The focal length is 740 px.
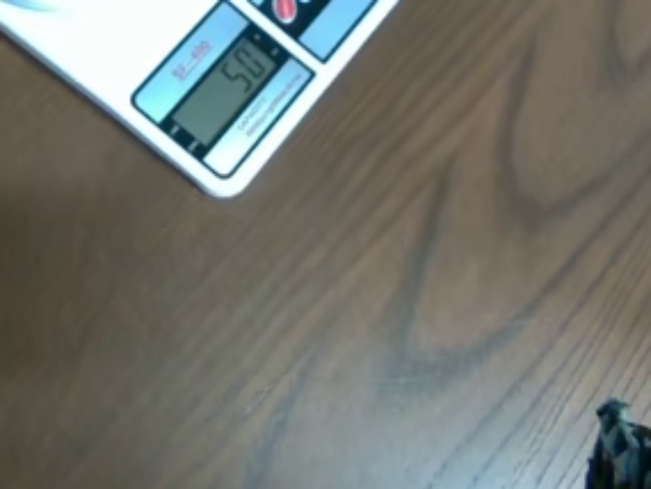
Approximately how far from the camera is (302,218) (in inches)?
13.33

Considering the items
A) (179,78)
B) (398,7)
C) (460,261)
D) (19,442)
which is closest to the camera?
(19,442)

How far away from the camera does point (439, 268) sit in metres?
0.347

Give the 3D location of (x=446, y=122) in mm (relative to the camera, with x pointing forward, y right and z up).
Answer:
(364, 58, 60)

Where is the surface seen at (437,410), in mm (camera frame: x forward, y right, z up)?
(332, 48, -71)

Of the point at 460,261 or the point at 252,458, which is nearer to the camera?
the point at 252,458

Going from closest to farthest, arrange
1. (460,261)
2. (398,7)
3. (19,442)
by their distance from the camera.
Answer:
(19,442), (460,261), (398,7)

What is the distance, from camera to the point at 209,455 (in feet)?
1.011

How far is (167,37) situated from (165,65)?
0.043 feet

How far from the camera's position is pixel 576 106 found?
1.248 ft

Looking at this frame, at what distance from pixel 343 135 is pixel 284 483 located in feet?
0.516

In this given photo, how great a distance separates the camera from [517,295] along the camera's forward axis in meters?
0.352

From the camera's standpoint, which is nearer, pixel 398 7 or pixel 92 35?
pixel 92 35

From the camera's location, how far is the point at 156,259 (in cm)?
32.1

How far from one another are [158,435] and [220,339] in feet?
0.153

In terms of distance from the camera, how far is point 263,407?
0.317 metres

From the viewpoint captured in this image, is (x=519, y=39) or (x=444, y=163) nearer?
(x=444, y=163)

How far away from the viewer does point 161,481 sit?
302mm

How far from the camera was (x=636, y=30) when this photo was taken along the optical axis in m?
0.398

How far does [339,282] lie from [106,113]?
131mm

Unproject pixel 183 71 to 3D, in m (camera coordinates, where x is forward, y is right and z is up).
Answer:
(0.321, -0.063, 0.076)

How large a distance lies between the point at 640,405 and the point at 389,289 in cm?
12.6
